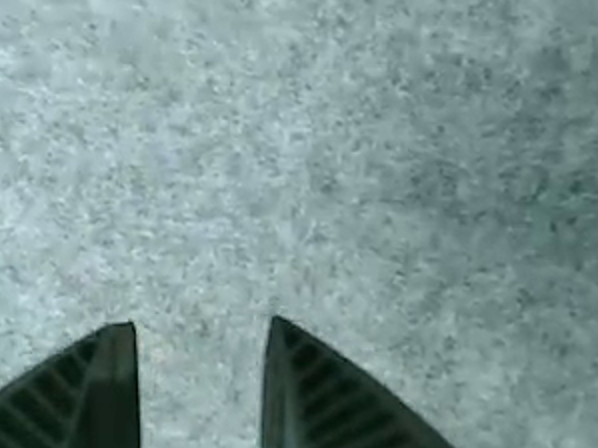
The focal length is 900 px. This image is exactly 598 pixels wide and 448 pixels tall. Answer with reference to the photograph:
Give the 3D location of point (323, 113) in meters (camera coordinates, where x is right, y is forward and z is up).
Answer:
(0.005, 0.200, 0.024)

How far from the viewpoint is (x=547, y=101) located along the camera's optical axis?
0.20 meters

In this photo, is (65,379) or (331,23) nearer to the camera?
(65,379)

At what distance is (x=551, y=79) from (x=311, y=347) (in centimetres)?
9.1

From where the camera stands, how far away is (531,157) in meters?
0.20

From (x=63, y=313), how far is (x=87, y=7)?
73mm

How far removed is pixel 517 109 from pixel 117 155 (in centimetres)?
8.8

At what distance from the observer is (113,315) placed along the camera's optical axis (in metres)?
0.21

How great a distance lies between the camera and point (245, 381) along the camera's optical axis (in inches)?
8.25

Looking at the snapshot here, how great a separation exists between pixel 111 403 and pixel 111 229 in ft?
0.32

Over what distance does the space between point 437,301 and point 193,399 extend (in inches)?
2.38

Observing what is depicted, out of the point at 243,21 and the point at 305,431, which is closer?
the point at 305,431

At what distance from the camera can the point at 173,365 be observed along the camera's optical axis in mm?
211

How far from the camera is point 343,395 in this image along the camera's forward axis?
12.4 centimetres

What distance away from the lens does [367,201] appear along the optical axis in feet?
0.66

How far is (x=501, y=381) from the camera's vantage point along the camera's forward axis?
0.664 feet

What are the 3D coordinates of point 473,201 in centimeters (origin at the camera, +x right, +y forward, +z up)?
(3.7, 19.9, 0.5)

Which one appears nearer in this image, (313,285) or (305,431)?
(305,431)

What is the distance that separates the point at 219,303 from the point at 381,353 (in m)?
0.04

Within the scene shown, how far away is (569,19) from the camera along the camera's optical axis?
19.3cm

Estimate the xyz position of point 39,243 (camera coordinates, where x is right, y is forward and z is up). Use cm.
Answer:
(-6.2, 21.1, -0.5)
